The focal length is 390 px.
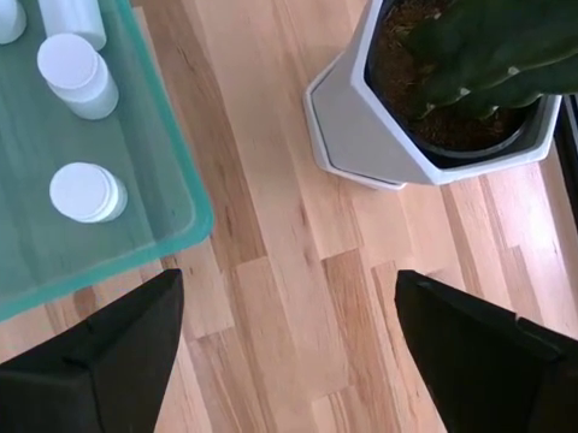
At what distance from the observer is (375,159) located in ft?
0.860

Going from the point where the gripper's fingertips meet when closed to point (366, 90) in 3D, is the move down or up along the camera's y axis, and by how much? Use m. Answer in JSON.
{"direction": "up", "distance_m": 0.087}

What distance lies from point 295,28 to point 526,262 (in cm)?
32.4

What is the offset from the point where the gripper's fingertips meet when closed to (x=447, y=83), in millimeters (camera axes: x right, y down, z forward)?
(81, -89, 104)

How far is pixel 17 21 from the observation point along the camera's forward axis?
27.6 centimetres

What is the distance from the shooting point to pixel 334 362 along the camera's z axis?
0.358 metres

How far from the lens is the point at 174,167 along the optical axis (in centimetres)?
32.0

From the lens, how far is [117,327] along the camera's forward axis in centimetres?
6.9

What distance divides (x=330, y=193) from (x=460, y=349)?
27.9 centimetres

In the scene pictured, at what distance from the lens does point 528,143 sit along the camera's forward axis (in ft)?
0.801

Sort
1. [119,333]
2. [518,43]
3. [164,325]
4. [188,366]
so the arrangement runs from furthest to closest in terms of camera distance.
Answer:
1. [188,366]
2. [518,43]
3. [164,325]
4. [119,333]

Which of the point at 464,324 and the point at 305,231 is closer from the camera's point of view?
the point at 464,324

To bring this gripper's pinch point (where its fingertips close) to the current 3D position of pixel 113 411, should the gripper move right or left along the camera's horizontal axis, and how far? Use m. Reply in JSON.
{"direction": "left", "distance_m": 0.032}

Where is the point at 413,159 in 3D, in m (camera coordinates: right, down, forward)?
(0.069, -0.032, 0.223)

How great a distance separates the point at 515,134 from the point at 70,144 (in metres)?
0.315

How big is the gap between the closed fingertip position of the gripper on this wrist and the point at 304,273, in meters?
0.242

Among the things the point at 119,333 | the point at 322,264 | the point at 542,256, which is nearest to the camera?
the point at 119,333

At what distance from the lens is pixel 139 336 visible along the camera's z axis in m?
0.073

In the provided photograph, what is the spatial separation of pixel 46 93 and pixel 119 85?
0.057 m

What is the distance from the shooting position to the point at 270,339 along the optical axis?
13.44 inches

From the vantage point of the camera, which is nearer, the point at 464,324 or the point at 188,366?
the point at 464,324

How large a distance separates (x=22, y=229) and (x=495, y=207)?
428mm

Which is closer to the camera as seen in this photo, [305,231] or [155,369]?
[155,369]

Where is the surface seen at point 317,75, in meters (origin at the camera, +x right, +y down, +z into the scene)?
(0.025, -0.127, 0.353)

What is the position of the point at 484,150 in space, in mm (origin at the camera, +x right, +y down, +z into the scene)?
(117, -39, 243)

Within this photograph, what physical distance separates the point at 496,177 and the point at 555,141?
0.264ft

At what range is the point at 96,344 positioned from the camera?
63mm
